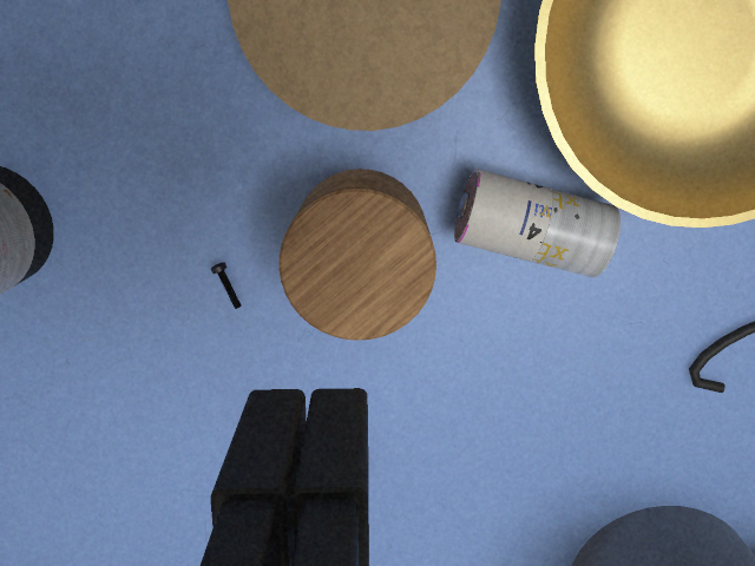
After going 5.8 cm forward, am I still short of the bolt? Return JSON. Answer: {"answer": true}
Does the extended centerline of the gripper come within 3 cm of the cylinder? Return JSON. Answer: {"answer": true}
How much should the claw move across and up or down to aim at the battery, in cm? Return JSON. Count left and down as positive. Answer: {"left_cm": -6.6, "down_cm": -1.6}
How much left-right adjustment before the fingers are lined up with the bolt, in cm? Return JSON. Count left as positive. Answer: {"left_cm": 4.1}
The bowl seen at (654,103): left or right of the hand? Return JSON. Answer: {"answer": "right"}
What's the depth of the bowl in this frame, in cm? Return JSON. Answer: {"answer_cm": 23.6}
